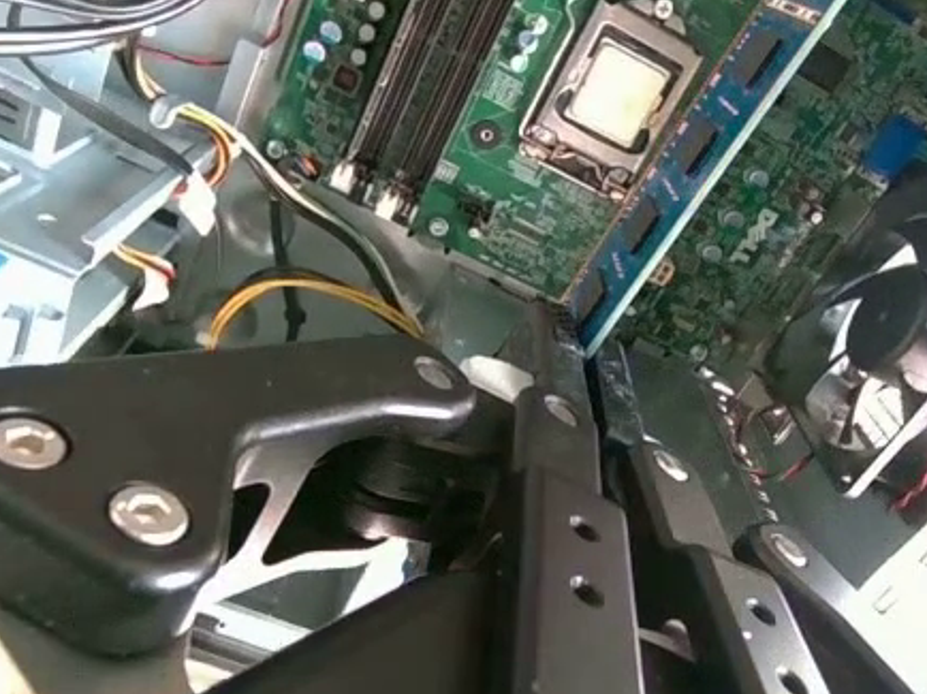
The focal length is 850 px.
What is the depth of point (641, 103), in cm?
32.8
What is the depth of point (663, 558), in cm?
10.7
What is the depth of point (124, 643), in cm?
7.3
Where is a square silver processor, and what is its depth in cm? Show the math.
Position in the image: (622, 75)
Edges: (566, 175), (664, 0)
Apparent span = sqrt((664 - 566)^2 + (175 - 0)^2) = 201 px
True span: about 7.3 cm
Depth = focal length * true span / apparent span = 850 * 7.3 / 201 = 30.9 cm
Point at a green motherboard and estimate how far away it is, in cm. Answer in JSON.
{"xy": [908, 43], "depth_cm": 32.2}
